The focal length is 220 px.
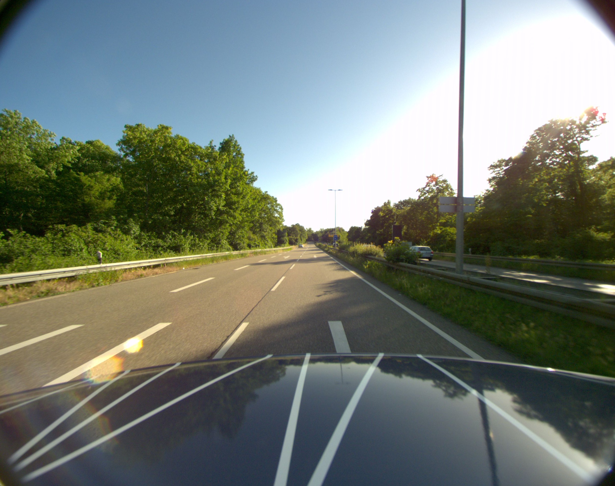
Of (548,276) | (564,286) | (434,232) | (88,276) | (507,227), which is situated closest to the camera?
(88,276)

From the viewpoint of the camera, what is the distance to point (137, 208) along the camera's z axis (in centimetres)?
2156

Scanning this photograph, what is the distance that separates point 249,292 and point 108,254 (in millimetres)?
9998

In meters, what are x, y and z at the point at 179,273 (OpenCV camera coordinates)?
(-7.75, 1.67, 12.99)

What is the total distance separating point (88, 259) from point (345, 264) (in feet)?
47.7

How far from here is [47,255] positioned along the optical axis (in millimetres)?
8859

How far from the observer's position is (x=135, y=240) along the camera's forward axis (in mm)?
16807

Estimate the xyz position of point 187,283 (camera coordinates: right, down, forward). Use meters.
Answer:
(-5.37, 1.67, 9.58)

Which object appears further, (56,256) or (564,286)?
(56,256)

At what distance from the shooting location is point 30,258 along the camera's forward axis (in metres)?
8.35

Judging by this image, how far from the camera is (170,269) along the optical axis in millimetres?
12549

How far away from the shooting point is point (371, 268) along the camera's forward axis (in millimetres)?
11091

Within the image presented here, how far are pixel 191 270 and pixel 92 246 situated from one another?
497 centimetres

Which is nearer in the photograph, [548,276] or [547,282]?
[547,282]

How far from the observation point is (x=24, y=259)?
27.6 ft

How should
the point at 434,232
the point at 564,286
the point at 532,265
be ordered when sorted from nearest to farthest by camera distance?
the point at 564,286 → the point at 532,265 → the point at 434,232

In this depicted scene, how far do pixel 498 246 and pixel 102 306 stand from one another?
27.5 meters

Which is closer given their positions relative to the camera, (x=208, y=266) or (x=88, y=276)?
(x=88, y=276)

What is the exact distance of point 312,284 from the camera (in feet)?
28.9

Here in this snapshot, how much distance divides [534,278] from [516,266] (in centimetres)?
387

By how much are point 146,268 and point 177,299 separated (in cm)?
698

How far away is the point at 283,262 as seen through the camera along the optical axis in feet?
61.9

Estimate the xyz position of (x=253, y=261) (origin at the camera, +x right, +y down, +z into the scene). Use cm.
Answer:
(-521, 153, 2054)
